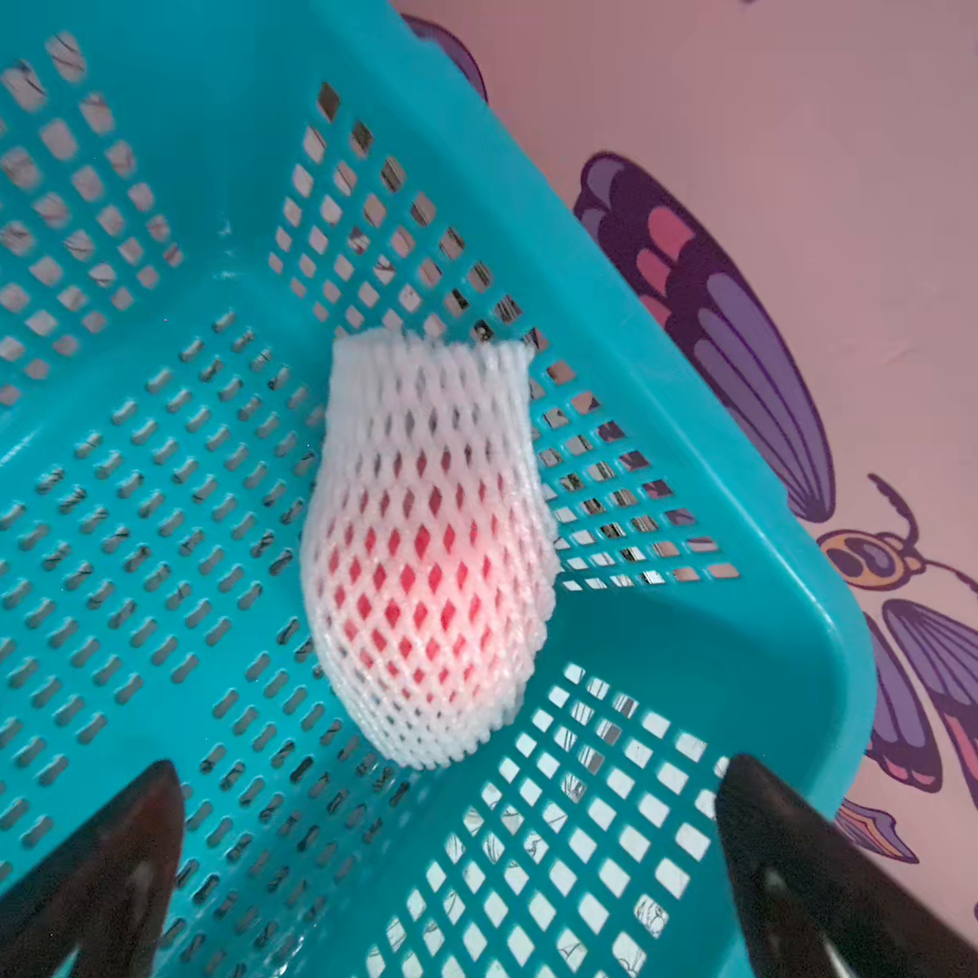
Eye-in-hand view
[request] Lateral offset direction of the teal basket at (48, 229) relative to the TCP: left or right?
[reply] That's left.
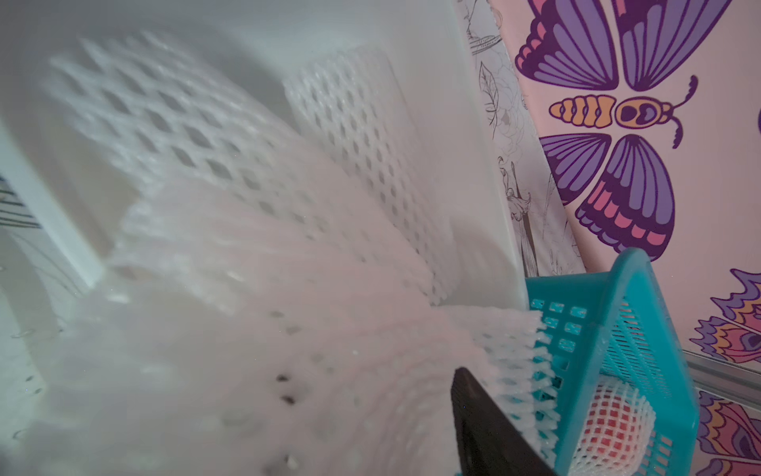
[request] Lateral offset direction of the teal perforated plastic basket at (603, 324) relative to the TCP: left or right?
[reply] That's right.
